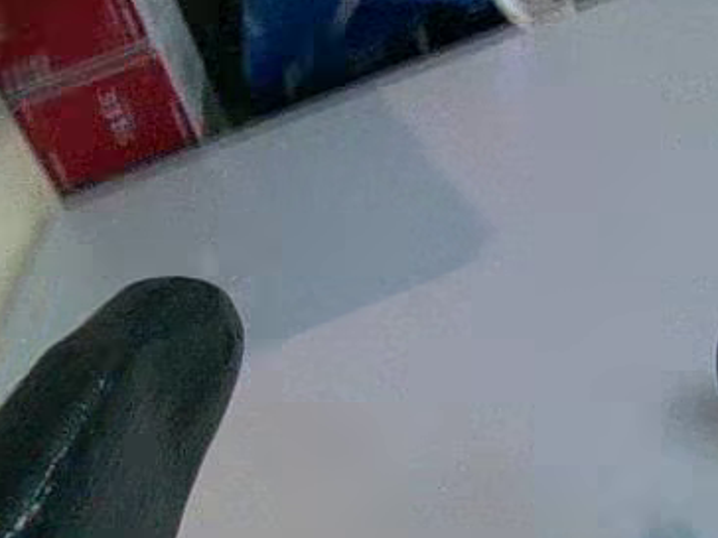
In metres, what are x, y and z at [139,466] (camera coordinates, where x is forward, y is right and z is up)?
(0.076, -0.020, -0.018)

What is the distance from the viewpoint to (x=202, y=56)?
35.51 inches

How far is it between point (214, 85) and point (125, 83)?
13.3 cm

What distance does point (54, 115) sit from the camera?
2.409 ft

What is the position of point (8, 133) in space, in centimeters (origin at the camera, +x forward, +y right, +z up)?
(69.5, -29.8, 11.6)

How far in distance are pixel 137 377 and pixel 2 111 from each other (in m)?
0.700

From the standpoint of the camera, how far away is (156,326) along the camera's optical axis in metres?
0.083

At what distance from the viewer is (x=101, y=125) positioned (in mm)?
745

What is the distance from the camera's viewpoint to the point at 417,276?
1.295ft

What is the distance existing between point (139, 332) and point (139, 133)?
709mm

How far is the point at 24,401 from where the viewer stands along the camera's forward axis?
7.1cm

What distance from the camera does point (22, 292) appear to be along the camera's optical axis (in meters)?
0.551

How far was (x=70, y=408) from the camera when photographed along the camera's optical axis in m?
0.069

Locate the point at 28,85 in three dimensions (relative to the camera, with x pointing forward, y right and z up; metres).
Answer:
(0.721, -0.293, 0.163)

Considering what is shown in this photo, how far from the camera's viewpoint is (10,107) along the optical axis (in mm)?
718
